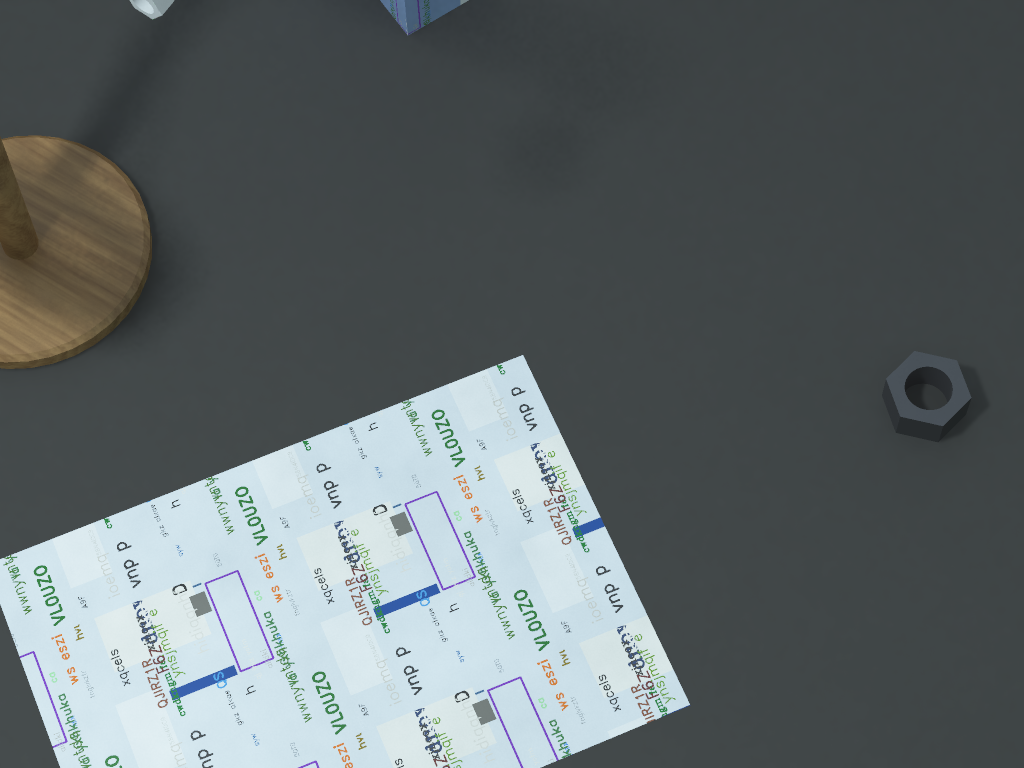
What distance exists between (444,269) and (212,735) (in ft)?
0.92

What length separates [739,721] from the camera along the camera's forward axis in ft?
4.35

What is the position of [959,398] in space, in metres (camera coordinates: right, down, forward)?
(0.229, 0.007, 1.375)

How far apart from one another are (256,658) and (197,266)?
225mm

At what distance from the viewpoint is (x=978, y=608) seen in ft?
4.42

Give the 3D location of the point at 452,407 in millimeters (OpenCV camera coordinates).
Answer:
(-31, 12, 1400)

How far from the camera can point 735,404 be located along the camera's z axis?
4.588 feet

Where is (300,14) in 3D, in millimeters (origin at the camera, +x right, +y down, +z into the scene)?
(-118, -207, 1506)

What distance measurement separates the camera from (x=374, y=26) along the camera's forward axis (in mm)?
1502

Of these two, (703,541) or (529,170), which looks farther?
(529,170)

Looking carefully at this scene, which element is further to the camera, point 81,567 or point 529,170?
point 529,170

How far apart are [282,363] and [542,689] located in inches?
8.90

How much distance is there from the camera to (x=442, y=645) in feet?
4.41

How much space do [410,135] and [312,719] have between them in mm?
337

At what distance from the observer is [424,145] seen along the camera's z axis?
1468 mm

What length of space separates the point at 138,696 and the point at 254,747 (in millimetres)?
65

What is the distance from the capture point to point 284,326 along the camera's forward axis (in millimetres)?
1422

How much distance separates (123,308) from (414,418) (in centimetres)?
16.5

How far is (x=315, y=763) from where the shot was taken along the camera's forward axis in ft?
4.33

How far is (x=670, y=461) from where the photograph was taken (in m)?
1.39
